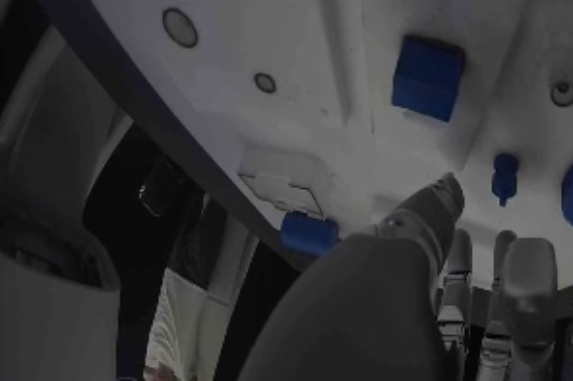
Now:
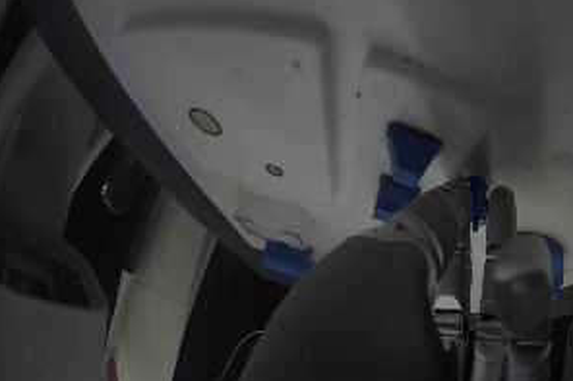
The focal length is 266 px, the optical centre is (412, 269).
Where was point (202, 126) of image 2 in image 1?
[177, 37]
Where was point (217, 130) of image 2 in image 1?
[194, 37]
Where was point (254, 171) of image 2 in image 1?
[247, 95]
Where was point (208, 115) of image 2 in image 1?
[181, 14]
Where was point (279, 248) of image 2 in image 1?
[298, 221]
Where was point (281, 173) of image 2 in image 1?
[274, 85]
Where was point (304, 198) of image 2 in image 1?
[314, 133]
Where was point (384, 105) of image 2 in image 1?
out of view
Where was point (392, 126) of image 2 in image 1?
out of view
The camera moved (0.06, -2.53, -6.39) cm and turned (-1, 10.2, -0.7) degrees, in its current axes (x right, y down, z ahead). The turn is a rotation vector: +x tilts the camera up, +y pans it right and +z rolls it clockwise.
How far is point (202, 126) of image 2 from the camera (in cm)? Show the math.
In image 1: (177, 37)
Lens distortion: too large to triangulate
Depth by eye ≈ 12.2 cm
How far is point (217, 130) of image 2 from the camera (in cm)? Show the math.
In image 1: (194, 37)
Lens distortion: too large to triangulate
Depth by eye ≈ 12.5 cm
